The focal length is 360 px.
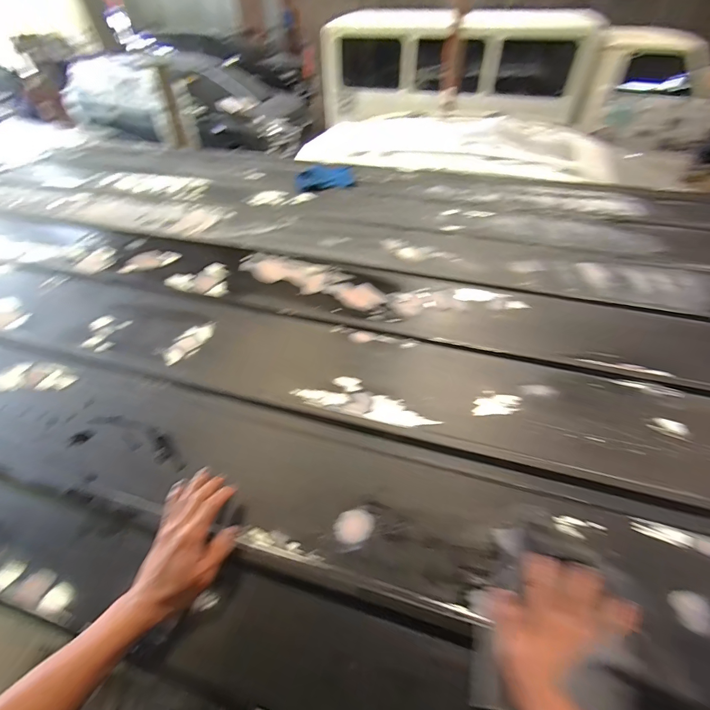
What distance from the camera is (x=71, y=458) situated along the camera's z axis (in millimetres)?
550

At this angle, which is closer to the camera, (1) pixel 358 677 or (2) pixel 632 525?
(1) pixel 358 677

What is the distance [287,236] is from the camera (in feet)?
3.368

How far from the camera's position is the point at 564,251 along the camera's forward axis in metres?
0.928

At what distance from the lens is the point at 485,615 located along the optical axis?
40.2 cm

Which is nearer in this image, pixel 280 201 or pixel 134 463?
pixel 134 463

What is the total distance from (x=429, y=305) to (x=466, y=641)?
581 millimetres

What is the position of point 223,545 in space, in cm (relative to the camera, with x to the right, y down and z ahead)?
(-15.8, 22.9, 43.1)

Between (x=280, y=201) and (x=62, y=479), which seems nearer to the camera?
(x=62, y=479)

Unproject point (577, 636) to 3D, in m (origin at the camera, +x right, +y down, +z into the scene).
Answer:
(0.229, 0.289, 0.368)

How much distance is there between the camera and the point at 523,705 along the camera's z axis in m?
0.339

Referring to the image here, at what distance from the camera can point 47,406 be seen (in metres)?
0.616

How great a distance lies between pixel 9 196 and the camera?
1217mm

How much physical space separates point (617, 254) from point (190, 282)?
41.46 inches

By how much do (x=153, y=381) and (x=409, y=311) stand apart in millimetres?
516

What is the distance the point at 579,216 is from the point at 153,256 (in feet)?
4.044

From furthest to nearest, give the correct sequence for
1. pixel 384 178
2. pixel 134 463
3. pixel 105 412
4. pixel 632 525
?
pixel 384 178
pixel 105 412
pixel 134 463
pixel 632 525

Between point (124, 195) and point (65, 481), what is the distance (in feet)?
3.722

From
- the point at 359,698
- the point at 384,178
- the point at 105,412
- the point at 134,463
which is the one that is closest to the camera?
the point at 359,698

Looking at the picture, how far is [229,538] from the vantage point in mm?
438

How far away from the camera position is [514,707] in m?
0.341

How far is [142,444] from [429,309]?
0.594 meters

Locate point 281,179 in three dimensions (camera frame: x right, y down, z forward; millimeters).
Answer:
(-283, -676, 1375)
